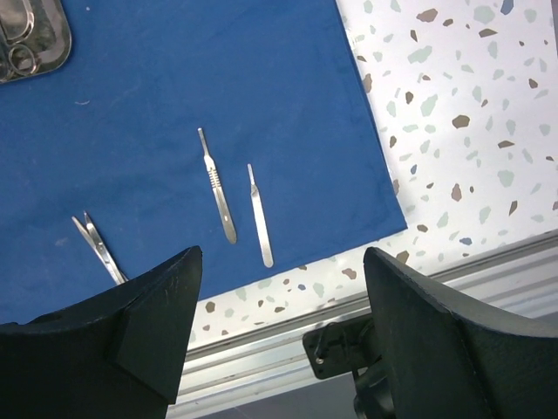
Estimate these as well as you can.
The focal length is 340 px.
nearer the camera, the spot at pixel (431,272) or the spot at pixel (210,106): The spot at pixel (210,106)
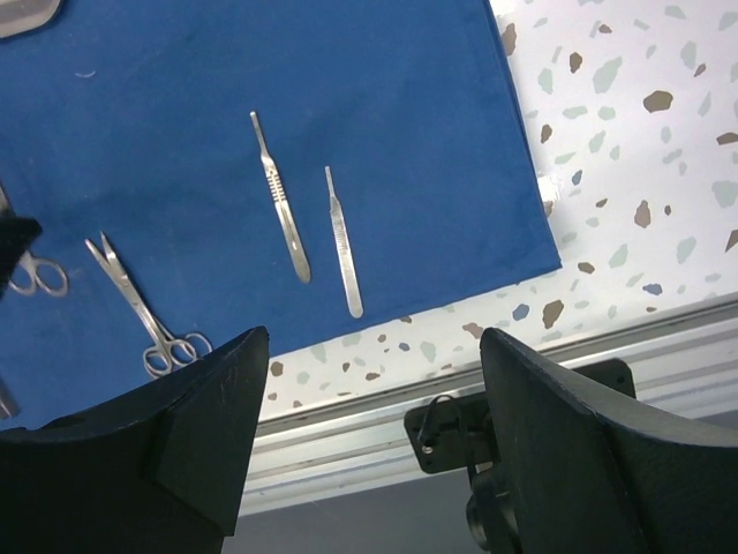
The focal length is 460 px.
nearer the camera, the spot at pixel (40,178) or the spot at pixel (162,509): The spot at pixel (162,509)
